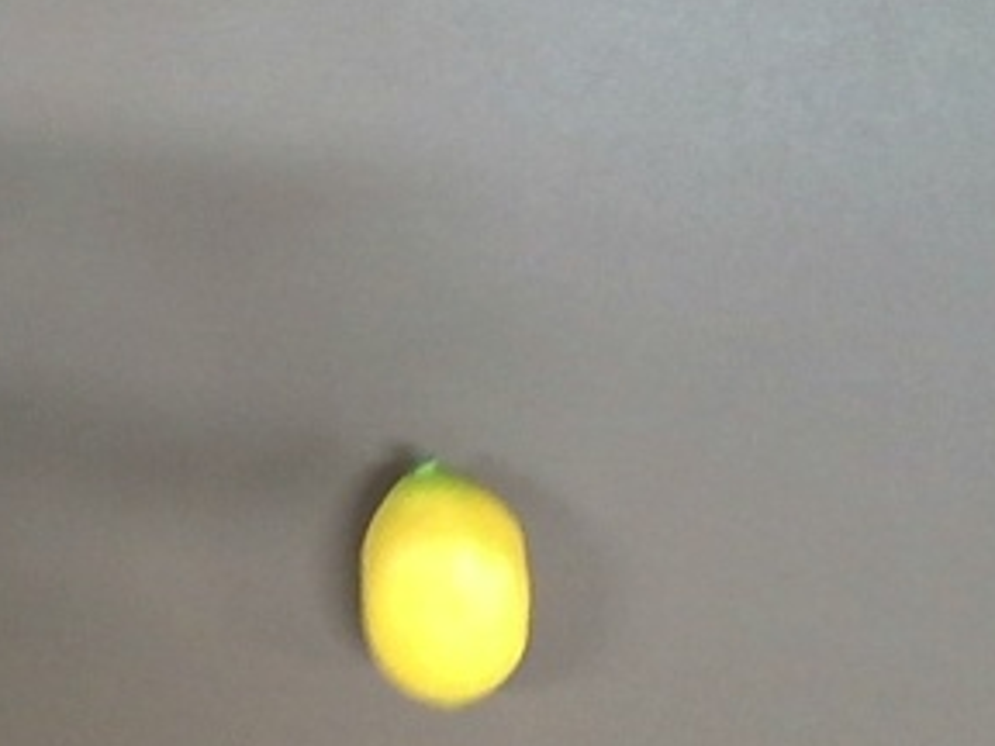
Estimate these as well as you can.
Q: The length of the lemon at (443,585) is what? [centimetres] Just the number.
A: 8.7
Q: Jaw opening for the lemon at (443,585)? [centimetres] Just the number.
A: 6.1
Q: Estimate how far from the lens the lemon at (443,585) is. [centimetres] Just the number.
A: 45.0
